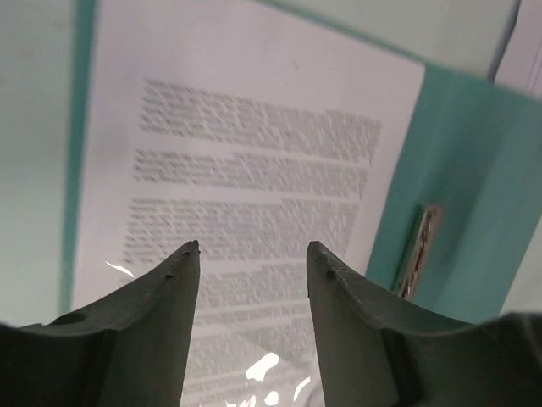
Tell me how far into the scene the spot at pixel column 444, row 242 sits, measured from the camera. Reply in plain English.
The depth of the spot at pixel column 444, row 242 is 33.9 centimetres.

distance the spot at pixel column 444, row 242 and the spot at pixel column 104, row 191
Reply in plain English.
The spot at pixel column 444, row 242 and the spot at pixel column 104, row 191 are 29.5 centimetres apart.

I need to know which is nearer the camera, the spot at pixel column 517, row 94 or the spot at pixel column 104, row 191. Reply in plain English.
Out of the spot at pixel column 517, row 94 and the spot at pixel column 104, row 191, closest to the camera is the spot at pixel column 104, row 191.

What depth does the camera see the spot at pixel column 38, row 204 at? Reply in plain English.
Looking through the camera, the spot at pixel column 38, row 204 is about 16.4 centimetres away.

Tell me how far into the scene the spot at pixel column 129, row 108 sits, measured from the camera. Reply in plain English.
The scene depth at the spot at pixel column 129, row 108 is 17.0 centimetres.

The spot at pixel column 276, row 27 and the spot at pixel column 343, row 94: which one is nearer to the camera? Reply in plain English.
Measured from the camera, the closer of the spot at pixel column 276, row 27 and the spot at pixel column 343, row 94 is the spot at pixel column 276, row 27.

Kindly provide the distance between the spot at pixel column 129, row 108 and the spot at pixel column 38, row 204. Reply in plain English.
The distance from the spot at pixel column 129, row 108 to the spot at pixel column 38, row 204 is 6.2 centimetres.

